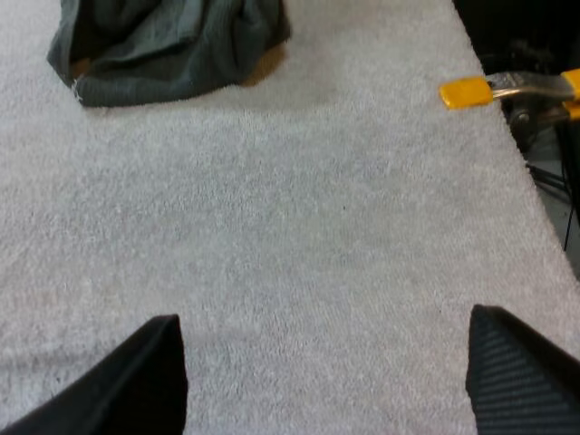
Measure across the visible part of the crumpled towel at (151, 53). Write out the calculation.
Actual size: about 16.6 cm
Opposite edges: (48, 53), (263, 53)
Size in pixels = 263 - 48 = 215 px
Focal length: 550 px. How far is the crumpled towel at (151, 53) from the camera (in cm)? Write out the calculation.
Distance from the camera = focal length * actual size / size in pixels = 550 * 16.6 / 215 = 42.5 cm
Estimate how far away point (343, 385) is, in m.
0.277
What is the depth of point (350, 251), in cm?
32.8
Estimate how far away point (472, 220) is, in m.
0.332
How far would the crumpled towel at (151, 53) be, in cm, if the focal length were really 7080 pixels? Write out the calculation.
Distance from the camera = focal length * actual size / size in pixels = 7080 * 16.6 / 215 = 546.6 cm
